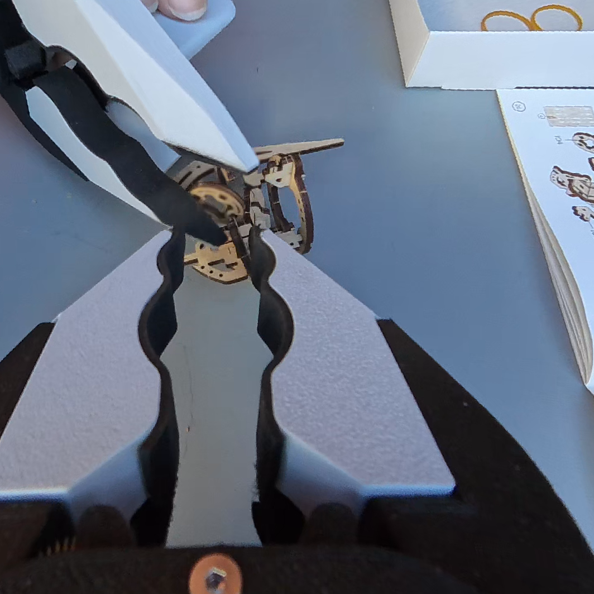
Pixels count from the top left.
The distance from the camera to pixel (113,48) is 11.1 cm.
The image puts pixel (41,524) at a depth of 5.6 cm.
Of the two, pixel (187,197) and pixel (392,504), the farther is pixel (187,197).
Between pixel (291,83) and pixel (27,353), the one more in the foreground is pixel (27,353).
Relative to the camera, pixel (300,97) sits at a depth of 23.7 cm.
